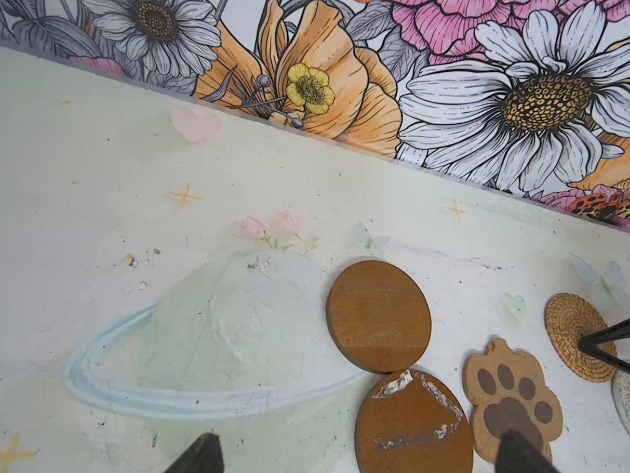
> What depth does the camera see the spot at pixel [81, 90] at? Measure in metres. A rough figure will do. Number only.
0.40
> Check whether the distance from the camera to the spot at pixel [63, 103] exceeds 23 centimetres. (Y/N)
Y
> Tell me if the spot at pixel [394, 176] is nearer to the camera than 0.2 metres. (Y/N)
N
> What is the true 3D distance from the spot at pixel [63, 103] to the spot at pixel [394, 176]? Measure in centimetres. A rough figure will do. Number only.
36
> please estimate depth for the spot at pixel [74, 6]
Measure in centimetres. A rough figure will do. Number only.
40
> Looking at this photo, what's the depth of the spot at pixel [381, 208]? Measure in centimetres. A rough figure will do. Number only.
42
